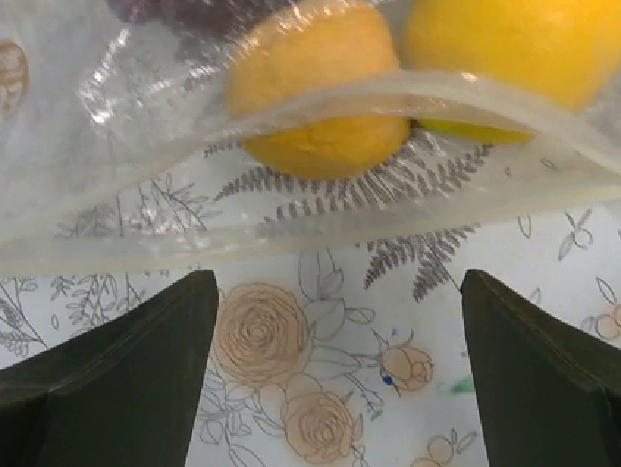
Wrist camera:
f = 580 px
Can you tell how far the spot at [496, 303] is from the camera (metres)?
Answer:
0.116 m
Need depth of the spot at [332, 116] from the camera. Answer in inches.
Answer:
6.7 in
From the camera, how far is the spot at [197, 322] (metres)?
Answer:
0.135 m
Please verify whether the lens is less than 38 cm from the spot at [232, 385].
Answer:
yes
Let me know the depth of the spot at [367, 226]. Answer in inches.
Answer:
8.5 in
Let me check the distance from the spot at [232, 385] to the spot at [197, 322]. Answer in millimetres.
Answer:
97 mm
